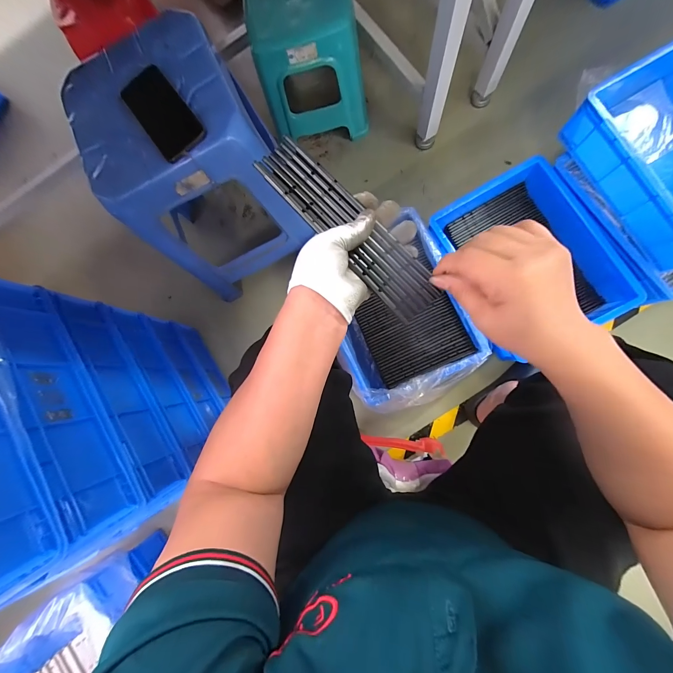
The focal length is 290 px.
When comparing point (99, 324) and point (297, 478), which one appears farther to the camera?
point (99, 324)

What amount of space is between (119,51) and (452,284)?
0.66 metres

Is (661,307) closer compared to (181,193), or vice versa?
(181,193)

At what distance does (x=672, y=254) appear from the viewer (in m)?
0.58

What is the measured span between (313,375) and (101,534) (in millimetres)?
410

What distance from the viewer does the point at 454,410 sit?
75.0 centimetres

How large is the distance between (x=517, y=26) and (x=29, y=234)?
4.464 feet

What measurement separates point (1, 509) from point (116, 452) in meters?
0.13

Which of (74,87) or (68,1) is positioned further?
(68,1)

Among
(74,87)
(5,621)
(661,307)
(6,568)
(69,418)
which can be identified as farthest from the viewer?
(5,621)

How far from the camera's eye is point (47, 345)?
0.45 metres

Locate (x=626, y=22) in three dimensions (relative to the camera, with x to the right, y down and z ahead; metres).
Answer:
(0.859, -0.931, 0.852)

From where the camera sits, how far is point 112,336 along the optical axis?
0.54 meters

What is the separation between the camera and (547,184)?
2.324ft

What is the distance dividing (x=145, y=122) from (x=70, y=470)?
19.94 inches

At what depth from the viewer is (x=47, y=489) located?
0.33 metres

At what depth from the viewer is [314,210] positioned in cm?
29.6

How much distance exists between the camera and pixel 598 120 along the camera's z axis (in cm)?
59.3

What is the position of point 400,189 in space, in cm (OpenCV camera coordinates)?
(18.7, -43.2, 84.3)

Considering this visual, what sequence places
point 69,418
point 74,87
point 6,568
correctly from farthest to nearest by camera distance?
point 74,87 > point 69,418 > point 6,568

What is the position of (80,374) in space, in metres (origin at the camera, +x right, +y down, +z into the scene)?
(-0.389, 0.057, 0.436)

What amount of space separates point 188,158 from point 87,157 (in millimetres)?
175

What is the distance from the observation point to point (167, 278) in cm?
88.7
